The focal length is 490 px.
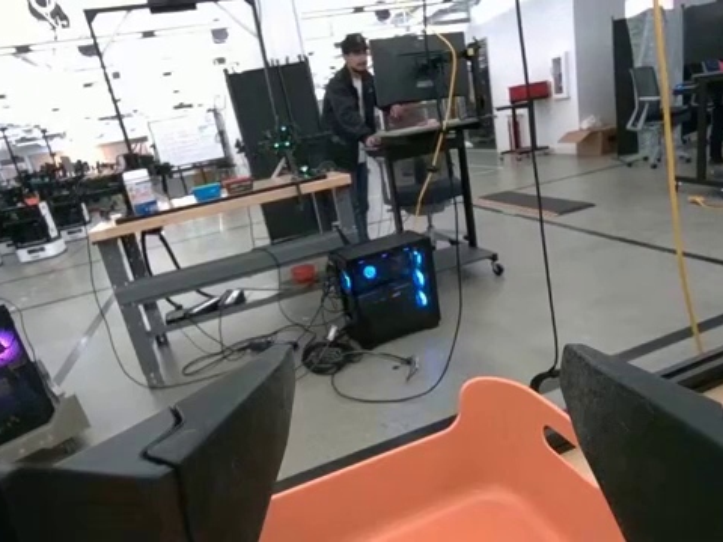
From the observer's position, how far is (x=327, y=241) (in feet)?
6.65

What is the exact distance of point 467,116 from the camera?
2368 mm

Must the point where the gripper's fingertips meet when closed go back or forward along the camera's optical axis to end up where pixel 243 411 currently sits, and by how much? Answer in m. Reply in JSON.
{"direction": "back", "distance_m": 0.031}

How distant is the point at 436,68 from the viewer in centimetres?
212.2

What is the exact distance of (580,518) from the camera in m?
0.26

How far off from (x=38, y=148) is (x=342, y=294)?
362.6 centimetres

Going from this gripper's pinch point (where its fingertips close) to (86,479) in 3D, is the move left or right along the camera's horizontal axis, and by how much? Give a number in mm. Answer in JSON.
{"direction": "left", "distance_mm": 40}

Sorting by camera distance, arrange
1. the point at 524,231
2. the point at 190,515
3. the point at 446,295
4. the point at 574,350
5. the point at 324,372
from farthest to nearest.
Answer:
the point at 524,231
the point at 446,295
the point at 324,372
the point at 574,350
the point at 190,515

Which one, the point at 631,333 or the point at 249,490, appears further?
the point at 631,333

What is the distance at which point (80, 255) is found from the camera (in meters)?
4.48

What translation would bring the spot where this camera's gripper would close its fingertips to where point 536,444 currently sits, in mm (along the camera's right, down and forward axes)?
(87, 80, 166)

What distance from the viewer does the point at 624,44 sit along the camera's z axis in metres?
4.24

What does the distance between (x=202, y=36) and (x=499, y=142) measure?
2942mm

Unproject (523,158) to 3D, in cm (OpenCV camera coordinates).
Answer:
(167.2, -115.7, 497.2)

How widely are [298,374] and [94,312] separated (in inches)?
70.83

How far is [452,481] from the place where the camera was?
31.6 cm

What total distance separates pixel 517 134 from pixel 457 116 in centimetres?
268.3

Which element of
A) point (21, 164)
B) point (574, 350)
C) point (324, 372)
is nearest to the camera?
point (574, 350)

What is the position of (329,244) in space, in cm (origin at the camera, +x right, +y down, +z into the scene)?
(-13.2, -10.9, 203.0)

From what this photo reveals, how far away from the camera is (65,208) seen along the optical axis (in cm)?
438.4

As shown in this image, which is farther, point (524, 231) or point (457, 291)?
point (524, 231)

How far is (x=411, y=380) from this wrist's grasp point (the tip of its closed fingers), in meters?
1.71

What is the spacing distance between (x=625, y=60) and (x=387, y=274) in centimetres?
371.2

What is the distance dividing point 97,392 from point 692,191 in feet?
12.48

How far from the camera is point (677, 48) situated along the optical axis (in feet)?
10.49

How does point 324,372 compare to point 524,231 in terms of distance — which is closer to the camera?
point 324,372

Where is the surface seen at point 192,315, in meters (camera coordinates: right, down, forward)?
(-0.729, 0.192, 2.129)
